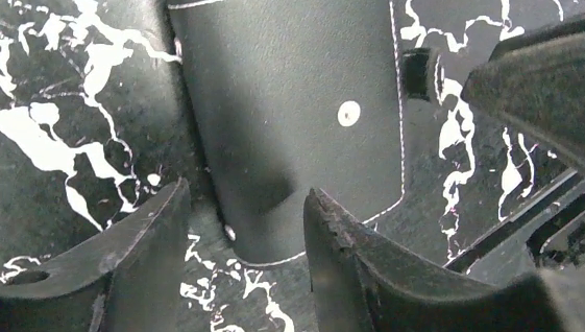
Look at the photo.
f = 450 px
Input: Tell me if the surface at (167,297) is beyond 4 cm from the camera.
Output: Yes
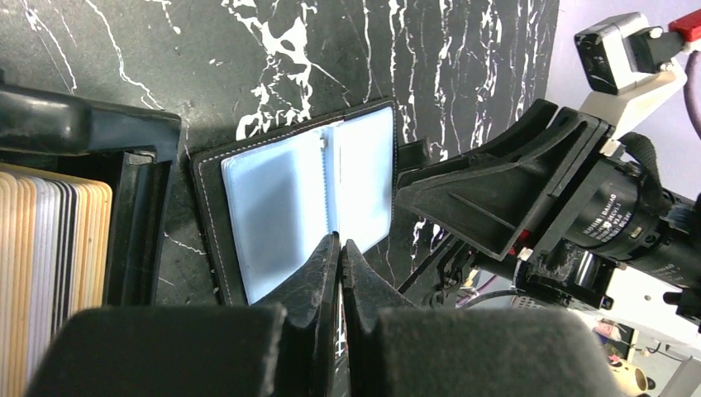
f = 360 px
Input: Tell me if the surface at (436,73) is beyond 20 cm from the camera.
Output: Yes
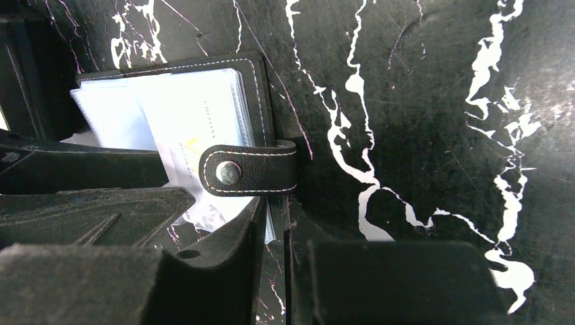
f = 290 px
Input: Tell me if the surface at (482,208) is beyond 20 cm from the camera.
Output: No
